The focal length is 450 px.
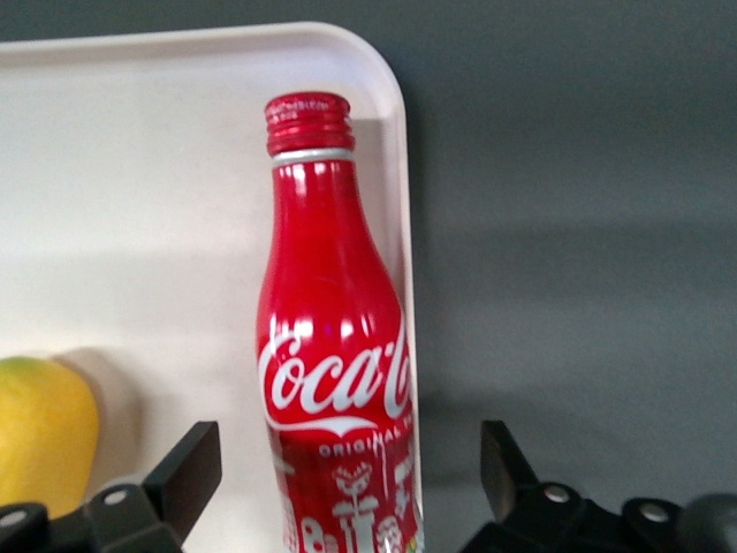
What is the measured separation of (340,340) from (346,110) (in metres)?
0.073

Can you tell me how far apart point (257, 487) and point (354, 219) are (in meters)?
0.132

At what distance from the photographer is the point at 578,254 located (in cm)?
17.8

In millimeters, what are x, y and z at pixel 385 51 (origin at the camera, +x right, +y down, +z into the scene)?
(4, -87, 171)

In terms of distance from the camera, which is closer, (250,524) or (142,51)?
(142,51)

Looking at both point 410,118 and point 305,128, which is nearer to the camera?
point 305,128

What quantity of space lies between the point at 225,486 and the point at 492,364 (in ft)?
0.425

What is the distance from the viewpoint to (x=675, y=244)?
0.176 meters

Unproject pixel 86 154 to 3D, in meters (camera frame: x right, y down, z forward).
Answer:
(-0.117, -0.050, 0.179)

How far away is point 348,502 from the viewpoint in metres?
0.139

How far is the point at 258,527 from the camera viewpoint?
198mm

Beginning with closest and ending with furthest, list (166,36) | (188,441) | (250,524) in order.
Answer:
(188,441)
(166,36)
(250,524)

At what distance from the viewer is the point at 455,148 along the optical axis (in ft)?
0.572

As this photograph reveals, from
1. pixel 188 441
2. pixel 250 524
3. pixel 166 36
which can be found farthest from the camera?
pixel 250 524

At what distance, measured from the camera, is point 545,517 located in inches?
3.45

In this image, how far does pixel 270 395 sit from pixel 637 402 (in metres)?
0.151

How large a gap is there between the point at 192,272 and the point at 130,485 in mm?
98

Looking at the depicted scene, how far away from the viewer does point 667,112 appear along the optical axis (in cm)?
17.0

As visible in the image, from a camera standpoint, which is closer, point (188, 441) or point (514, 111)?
point (188, 441)

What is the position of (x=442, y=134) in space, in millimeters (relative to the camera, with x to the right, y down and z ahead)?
(27, -56, 174)

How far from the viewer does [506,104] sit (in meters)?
0.172

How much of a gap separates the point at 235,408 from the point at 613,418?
6.35 inches

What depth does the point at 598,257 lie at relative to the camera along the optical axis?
0.178 metres
